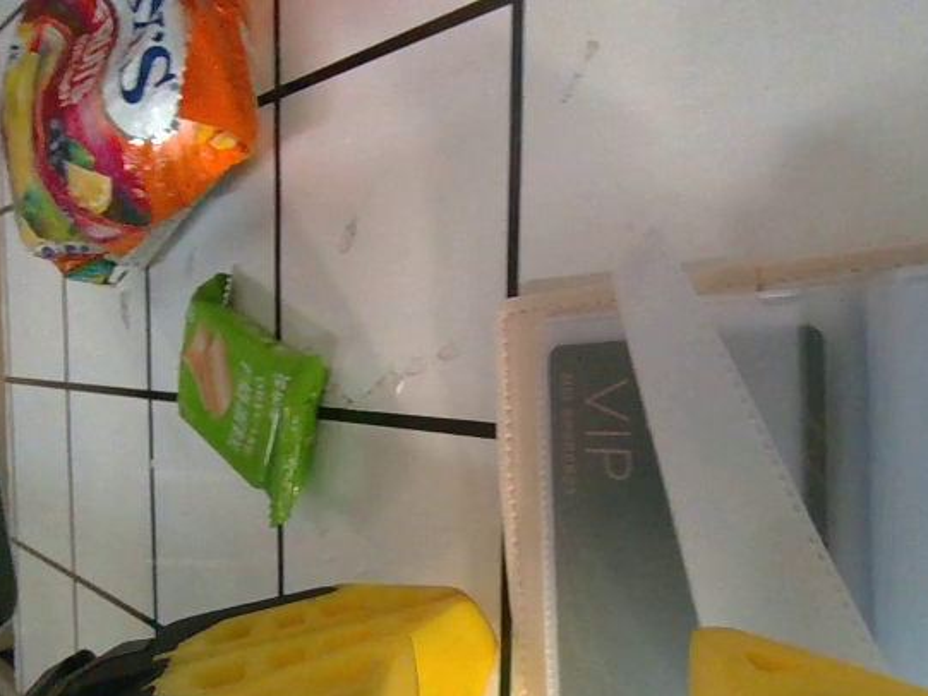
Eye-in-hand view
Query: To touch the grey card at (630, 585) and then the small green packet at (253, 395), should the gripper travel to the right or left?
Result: Left
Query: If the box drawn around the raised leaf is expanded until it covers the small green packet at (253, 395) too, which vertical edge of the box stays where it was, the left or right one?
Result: Right
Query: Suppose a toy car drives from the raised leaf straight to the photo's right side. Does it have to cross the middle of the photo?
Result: No
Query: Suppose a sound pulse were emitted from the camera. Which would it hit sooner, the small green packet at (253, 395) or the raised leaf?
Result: The raised leaf
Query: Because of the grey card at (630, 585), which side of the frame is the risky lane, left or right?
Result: Right
